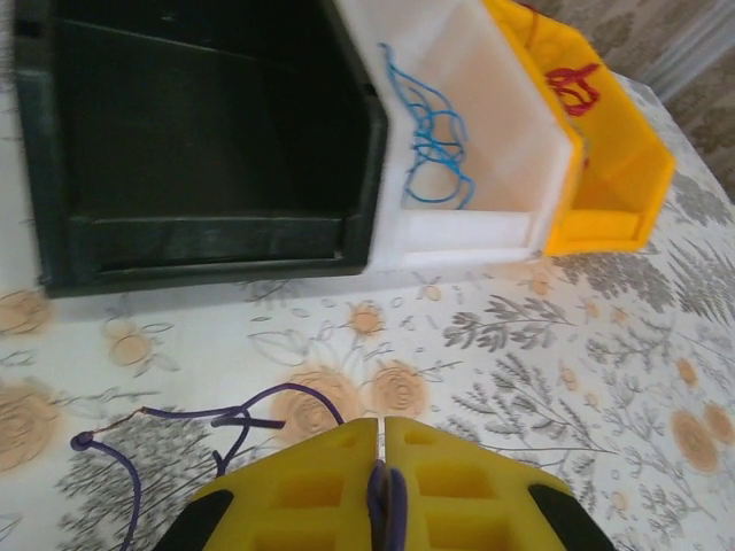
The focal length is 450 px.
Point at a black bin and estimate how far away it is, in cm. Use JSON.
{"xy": [204, 137], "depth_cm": 23.0}
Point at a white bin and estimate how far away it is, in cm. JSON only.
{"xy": [448, 43], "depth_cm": 30.4}
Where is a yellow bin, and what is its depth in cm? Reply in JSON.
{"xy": [588, 212], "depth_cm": 28.0}
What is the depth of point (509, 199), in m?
0.269
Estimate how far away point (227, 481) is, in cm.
6.7
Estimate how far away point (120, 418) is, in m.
0.155
